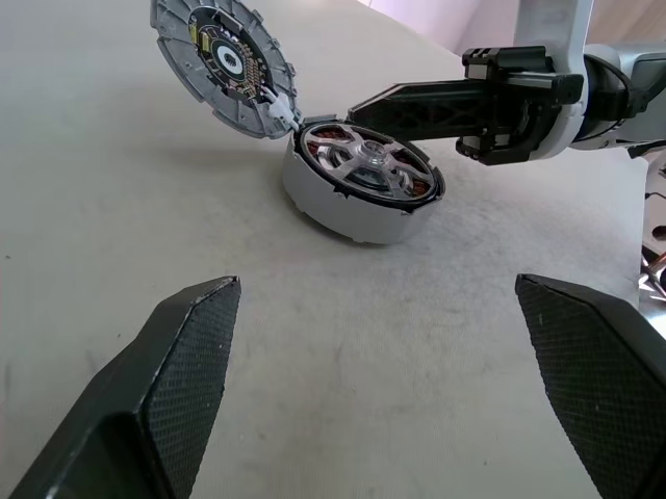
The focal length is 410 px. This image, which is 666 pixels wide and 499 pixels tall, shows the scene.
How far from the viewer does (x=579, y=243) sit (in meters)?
0.303

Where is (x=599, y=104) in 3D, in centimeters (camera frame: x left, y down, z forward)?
(-14.7, -8.1, 22.5)

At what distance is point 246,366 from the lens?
0.142 m

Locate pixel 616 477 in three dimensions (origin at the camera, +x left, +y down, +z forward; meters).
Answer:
(-0.047, 0.037, 0.067)

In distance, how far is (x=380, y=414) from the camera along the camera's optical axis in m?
0.146

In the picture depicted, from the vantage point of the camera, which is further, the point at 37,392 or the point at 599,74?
the point at 599,74

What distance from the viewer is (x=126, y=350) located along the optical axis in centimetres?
6.6

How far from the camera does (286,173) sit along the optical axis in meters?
0.214

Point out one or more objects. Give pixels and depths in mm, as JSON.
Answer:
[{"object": "spoked rotor", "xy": [366, 161], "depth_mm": 211}, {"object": "motor housing", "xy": [360, 193], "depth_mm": 196}]

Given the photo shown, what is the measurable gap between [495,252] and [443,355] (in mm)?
103

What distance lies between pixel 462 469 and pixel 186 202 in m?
0.156

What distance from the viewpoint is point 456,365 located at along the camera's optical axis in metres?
0.175

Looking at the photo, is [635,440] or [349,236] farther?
[349,236]

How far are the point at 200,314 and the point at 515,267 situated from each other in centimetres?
21.8

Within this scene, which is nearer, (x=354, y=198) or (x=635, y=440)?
(x=635, y=440)

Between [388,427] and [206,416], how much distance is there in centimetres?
8.4

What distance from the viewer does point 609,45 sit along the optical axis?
23.3cm

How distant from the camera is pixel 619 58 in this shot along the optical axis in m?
0.223
